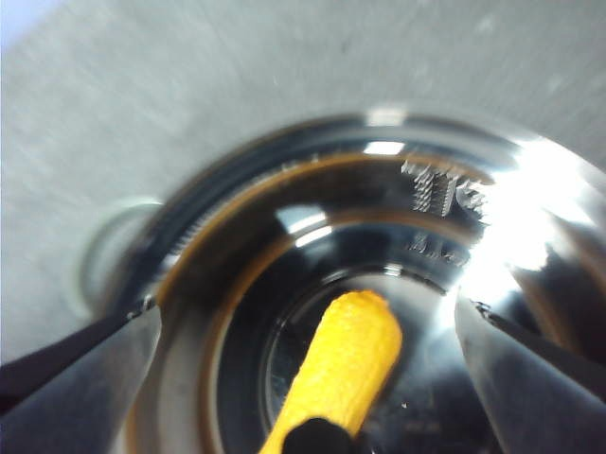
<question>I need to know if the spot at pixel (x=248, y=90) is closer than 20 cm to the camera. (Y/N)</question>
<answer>N.</answer>
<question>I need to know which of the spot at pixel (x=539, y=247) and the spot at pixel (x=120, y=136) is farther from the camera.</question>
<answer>The spot at pixel (x=120, y=136).</answer>
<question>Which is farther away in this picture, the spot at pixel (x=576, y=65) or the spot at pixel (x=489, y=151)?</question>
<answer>The spot at pixel (x=576, y=65).</answer>
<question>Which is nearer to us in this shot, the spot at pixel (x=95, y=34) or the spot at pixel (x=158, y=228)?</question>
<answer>The spot at pixel (x=158, y=228).</answer>
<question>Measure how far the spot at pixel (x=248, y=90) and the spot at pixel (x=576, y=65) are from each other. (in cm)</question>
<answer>26.9 cm.</answer>
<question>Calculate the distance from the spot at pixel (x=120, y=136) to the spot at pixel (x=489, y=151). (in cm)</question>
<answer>34.2 cm.</answer>
